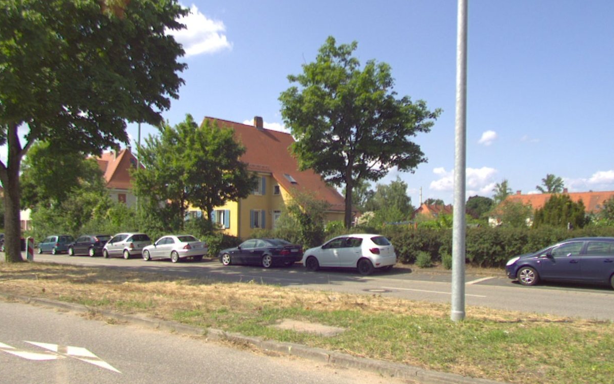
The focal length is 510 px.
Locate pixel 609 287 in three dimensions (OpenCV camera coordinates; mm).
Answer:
(8636, 2677, 14811)

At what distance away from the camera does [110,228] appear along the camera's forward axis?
35.1 metres

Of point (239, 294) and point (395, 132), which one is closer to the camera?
point (239, 294)

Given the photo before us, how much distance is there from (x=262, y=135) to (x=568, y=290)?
35.7 meters

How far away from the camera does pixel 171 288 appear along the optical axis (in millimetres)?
10516

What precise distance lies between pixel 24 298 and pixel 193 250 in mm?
16877

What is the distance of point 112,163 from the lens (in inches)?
2353

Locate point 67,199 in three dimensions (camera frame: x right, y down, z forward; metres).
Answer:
(-20.22, 0.60, 41.99)

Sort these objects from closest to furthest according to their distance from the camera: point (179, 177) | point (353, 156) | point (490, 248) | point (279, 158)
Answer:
point (490, 248) < point (353, 156) < point (179, 177) < point (279, 158)

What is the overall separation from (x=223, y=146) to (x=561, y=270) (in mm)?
20128

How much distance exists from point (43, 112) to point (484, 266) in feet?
52.4

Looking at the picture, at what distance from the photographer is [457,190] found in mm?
6977

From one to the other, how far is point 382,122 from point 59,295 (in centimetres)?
1594

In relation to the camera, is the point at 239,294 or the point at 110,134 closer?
the point at 239,294

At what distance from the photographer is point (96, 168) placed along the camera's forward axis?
48383mm

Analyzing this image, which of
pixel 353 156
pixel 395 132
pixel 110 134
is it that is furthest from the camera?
pixel 395 132

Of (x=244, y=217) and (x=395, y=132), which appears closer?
(x=395, y=132)

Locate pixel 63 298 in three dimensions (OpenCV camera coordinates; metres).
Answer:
(-4.64, 1.97, 9.38)

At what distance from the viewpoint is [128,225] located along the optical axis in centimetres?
3439

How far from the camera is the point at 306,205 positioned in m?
25.3

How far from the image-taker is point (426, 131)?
2262 cm

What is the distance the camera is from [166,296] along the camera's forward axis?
30.4 ft

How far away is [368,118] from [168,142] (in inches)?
576
